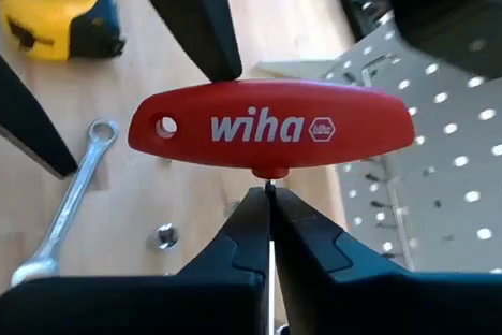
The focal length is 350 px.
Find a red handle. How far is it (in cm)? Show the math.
Pixel: (268, 126)
Edge pixels: (130, 128), (413, 128)
Size in the image = 413 − 130 = 283 px
True size ≈ 7.6 cm
Depth = focal length × true size / size in the image = 350 × 7.6 / 283 = 9.4 cm
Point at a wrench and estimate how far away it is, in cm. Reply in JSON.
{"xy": [40, 266], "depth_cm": 21.6}
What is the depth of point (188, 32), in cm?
10.1
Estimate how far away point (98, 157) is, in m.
0.254
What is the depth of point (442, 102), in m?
0.258
